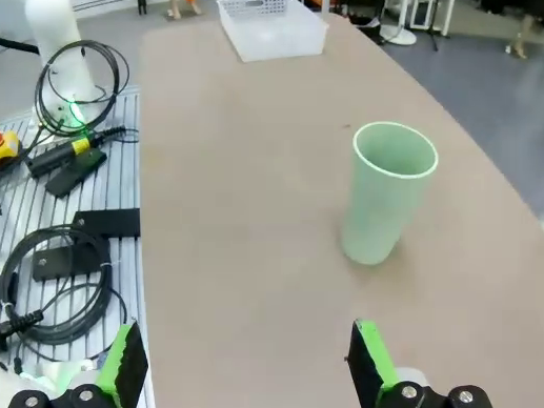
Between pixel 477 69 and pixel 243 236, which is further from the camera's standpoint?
pixel 477 69

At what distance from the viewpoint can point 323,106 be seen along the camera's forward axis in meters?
0.70

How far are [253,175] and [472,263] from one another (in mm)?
338

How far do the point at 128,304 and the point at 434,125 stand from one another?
2.058 feet

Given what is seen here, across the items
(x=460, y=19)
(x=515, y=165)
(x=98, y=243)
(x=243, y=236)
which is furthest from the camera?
(x=460, y=19)

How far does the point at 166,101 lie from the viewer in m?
0.71

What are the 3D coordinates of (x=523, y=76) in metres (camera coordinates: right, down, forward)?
(2.304, -1.182, 2.819)

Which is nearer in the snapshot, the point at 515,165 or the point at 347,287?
the point at 347,287

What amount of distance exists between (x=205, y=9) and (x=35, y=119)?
3.05m

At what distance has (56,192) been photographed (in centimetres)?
71.9

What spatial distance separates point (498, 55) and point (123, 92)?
3.54m

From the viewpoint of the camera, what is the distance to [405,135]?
39.3 cm

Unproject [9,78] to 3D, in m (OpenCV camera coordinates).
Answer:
(-2.286, -1.146, 2.678)

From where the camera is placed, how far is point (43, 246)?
24.50 inches

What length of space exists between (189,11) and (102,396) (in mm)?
3927

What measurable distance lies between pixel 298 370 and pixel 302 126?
0.42 m

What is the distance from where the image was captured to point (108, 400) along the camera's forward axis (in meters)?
0.09

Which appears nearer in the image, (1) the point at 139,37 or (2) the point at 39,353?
(2) the point at 39,353

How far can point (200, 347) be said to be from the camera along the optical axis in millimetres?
381

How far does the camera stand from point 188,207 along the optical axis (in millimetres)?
518

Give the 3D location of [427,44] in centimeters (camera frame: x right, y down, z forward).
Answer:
(139.4, -142.0, 300.6)

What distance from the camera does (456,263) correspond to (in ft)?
1.51

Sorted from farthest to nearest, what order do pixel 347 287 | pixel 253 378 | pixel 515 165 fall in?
pixel 515 165, pixel 347 287, pixel 253 378
